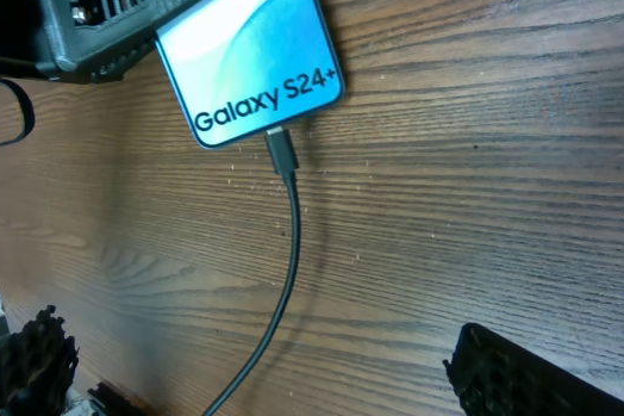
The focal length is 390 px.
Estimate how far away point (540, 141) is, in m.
0.144
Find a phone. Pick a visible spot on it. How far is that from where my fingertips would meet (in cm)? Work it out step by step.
Where the fingertips would meet: pixel (268, 341), depth: about 9.5 cm
Phone: pixel (247, 53), depth: about 18.2 cm
Forward = object depth - fingertip depth = 18.2 - 9.5 = 8.7 cm
Right of the fingertips: about -1.0 cm
Down from the fingertips: about -10.4 cm
Straight-line distance = sqrt(forward^2 + right^2 + down^2) = sqrt(8.7^2 + (-1.0)^2 + (-10.4)^2) = 13.6 cm
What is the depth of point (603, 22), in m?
0.126
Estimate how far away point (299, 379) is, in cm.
26.1
